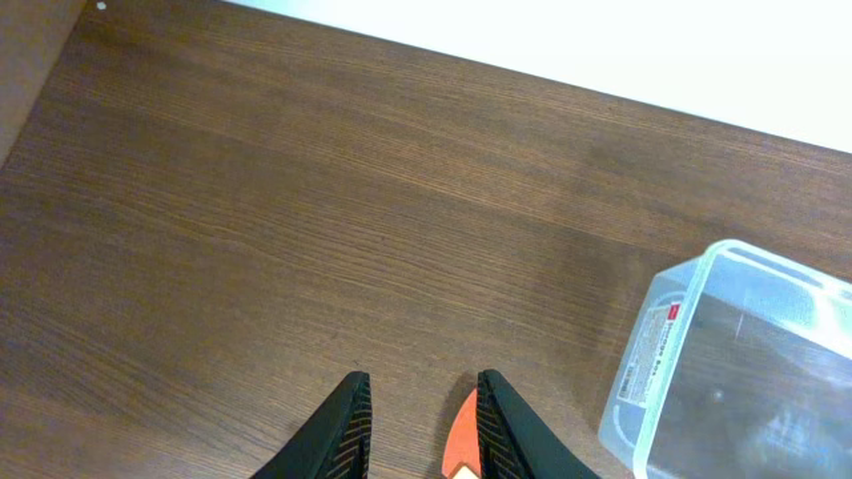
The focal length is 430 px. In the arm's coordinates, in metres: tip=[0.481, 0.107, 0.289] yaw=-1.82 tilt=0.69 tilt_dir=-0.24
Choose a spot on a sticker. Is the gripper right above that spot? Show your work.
Sticker: pixel (640, 379)
Where the gripper would land: (428, 356)
Error right in the image: about 0.163 m
Error up in the image: about -0.015 m
Image right, in the arm's axes = (cos(yaw), sin(yaw)) = (cos(-1.82), sin(-1.82)) = (-0.247, -0.969)
Image up, in the arm's axes = (-sin(yaw), cos(yaw)) = (0.969, -0.247)
Move = error right * image right + error up * image up = 0.163 * (-0.247, -0.969) + (-0.015) * (0.969, -0.247) = (-0.055, -0.154) m
Goal = tip + move = (0.481, 0.107) + (-0.055, -0.154) = (0.426, -0.047) m
Distance to move = sqrt((-0.055)^2 + (-0.154)^2) = 0.164 m
Lined up (within 0.02 m)? 0.164 >= 0.02, so no
